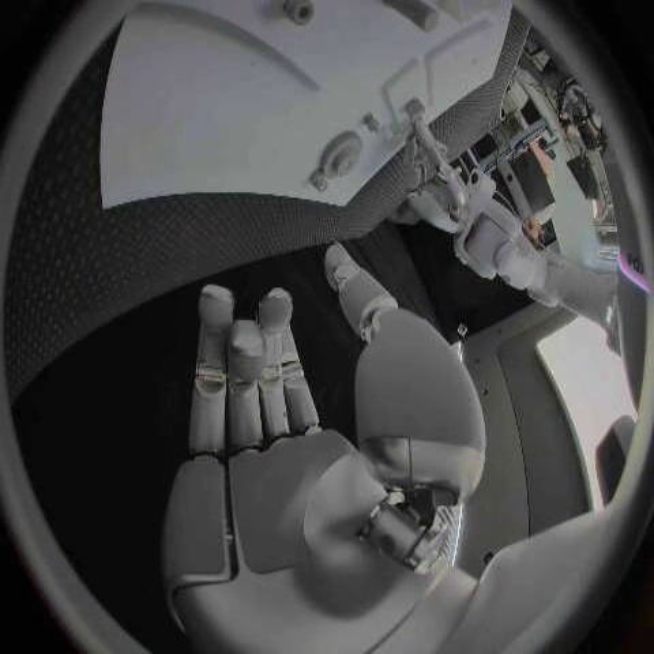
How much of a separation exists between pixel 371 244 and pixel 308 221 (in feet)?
5.025

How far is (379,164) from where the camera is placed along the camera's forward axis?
11.00 inches

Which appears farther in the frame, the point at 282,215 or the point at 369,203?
the point at 369,203

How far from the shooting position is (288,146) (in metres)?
0.148

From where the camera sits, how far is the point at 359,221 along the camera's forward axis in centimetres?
54.3

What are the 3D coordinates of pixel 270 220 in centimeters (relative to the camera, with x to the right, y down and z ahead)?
(-7.9, -12.9, 25.3)

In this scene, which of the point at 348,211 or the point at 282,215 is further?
the point at 348,211

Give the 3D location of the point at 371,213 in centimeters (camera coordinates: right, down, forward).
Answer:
(15.9, -29.5, 54.1)

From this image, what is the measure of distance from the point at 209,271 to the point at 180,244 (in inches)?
3.21

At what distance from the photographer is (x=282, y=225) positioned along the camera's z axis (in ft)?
0.949

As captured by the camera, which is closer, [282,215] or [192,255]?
[192,255]

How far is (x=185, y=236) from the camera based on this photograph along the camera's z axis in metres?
0.159

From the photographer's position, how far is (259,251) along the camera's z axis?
312 millimetres

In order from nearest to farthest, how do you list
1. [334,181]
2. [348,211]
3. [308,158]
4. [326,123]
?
1. [326,123]
2. [308,158]
3. [334,181]
4. [348,211]

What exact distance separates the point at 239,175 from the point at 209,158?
0.127 feet

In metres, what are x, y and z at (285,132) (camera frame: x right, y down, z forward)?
(-0.034, -0.143, 0.131)

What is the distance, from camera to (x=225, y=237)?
0.213 meters

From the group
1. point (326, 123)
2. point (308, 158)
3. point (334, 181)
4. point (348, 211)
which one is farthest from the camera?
point (348, 211)

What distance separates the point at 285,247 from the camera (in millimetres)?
369

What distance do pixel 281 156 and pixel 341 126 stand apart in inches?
2.92

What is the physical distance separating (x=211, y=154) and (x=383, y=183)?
0.400 m

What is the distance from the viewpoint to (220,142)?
0.101 m

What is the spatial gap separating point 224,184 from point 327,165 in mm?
125
